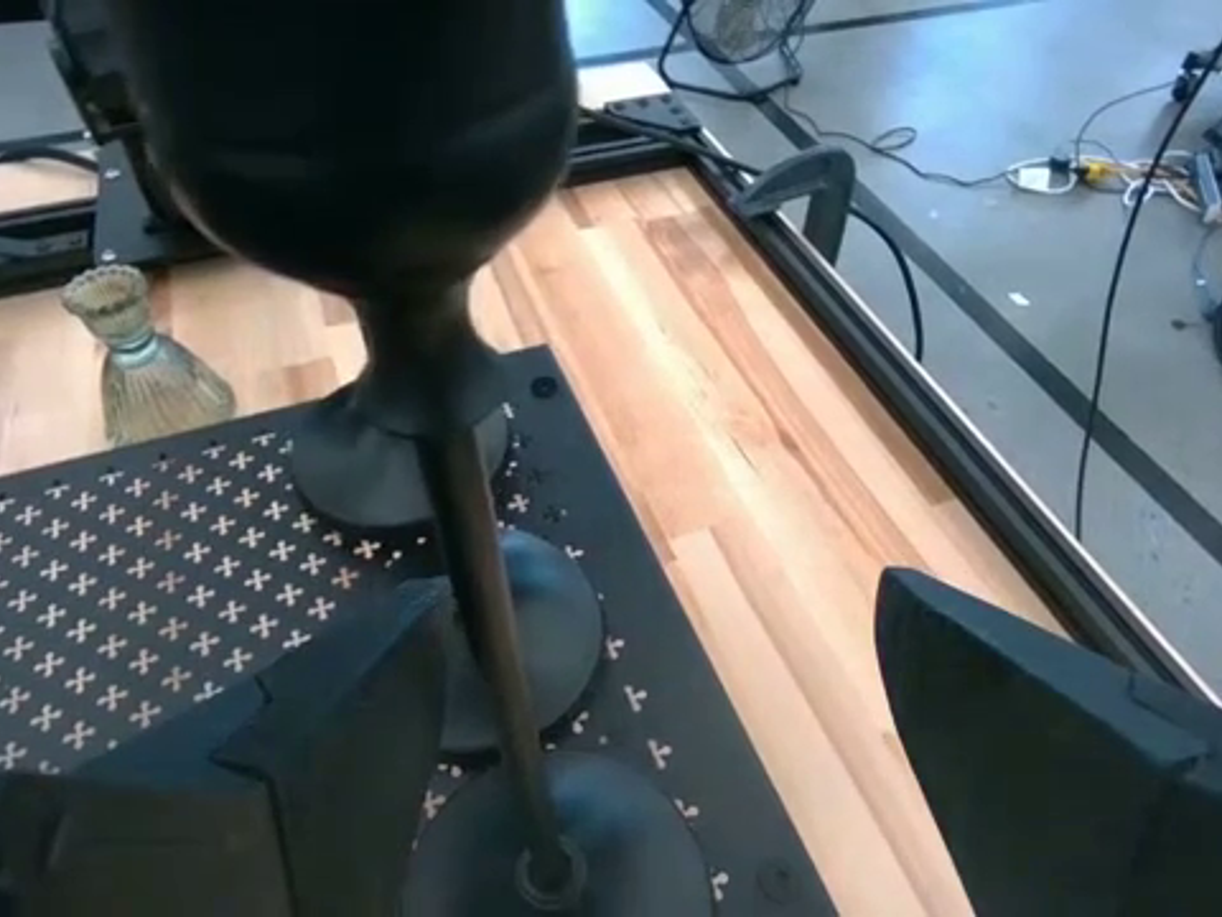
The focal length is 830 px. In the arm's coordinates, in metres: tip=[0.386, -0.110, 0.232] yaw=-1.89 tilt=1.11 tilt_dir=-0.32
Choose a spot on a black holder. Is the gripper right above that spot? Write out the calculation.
Black holder: at (464, 551)
Spot straight below the gripper: (643, 852)
Gap right in the image ≈ -0.023 m
Gap up in the image ≈ -0.014 m, ignoring height (the point only appears above the landing spot because of the viewpoint)
Image right, in the arm's axes = (cos(yaw), sin(yaw)) = (cos(-1.89), sin(-1.89)) = (-0.314, -0.949)
Image up, in the arm's axes = (-sin(yaw), cos(yaw)) = (0.949, -0.314)
Move = gap right * image right + gap up * image up = -0.023 * (-0.314, -0.949) + (-0.014) * (0.949, -0.314) = (-0.006, 0.026) m
Goal = tip + move = (0.386, -0.110) + (-0.006, 0.026) = (0.380, -0.084) m
Length of the move = sqrt((-0.006)^2 + 0.026^2) = 0.027 m
Lined up (within 0.02 m)? 0.027 >= 0.02, so no
